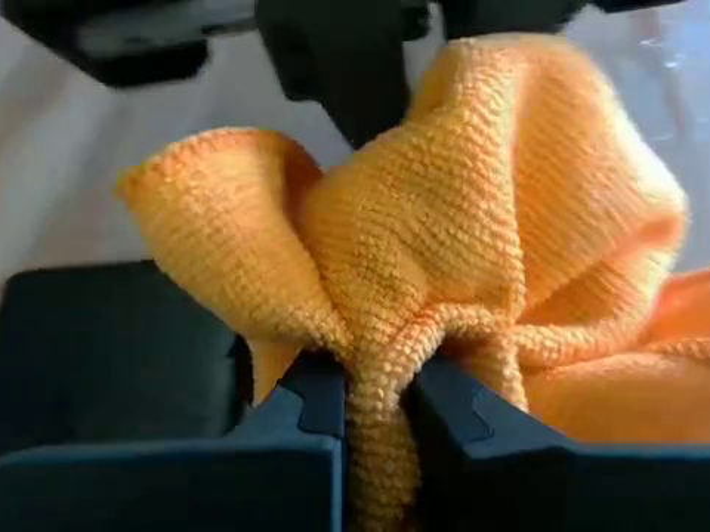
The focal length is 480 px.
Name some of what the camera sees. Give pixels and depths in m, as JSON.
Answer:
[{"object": "microfiber cloth", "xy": [478, 251], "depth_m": 0.084}, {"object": "phone", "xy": [95, 355], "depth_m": 0.125}]

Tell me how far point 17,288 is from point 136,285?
37 mm

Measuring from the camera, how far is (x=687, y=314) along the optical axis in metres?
0.11

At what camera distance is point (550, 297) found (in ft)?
0.32

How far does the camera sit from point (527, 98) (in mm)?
93

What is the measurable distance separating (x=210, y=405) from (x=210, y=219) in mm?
58

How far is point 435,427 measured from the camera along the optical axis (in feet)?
0.23

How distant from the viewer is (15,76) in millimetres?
178

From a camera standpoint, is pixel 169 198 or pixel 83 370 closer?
pixel 169 198

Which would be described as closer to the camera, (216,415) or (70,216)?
(216,415)

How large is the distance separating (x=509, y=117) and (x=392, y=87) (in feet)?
0.10

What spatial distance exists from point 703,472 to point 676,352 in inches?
2.83

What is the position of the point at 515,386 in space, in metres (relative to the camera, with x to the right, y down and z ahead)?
(0.029, 0.022, 0.088)

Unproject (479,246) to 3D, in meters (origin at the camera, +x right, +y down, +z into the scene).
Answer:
(0.021, -0.003, 0.084)

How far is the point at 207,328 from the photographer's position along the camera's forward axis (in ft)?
0.42

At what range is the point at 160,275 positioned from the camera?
136 millimetres

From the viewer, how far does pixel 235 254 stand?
81 mm

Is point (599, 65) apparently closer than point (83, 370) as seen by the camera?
No
